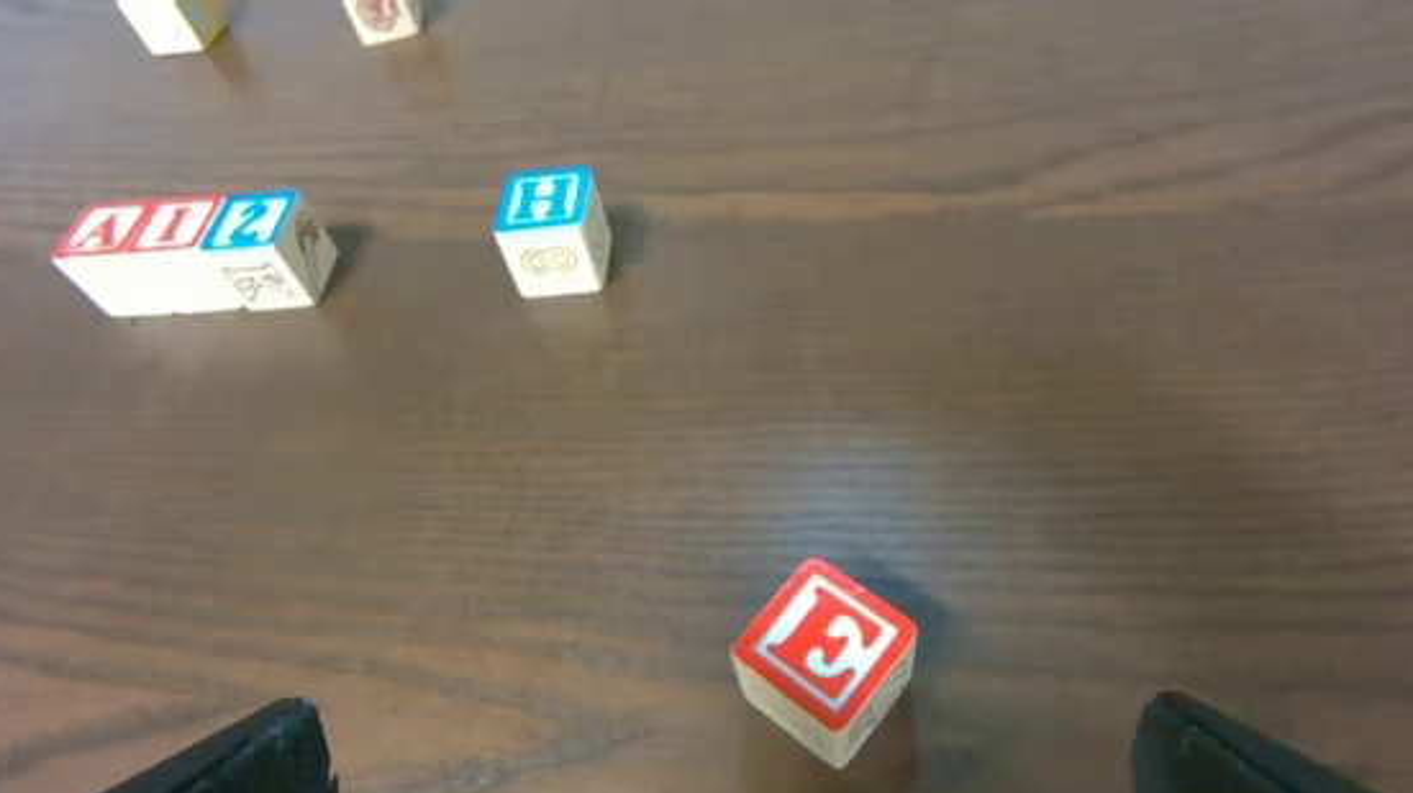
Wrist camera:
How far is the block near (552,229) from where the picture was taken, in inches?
Its depth is about 10.6 in.
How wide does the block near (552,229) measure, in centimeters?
That'd be about 3.6 cm.
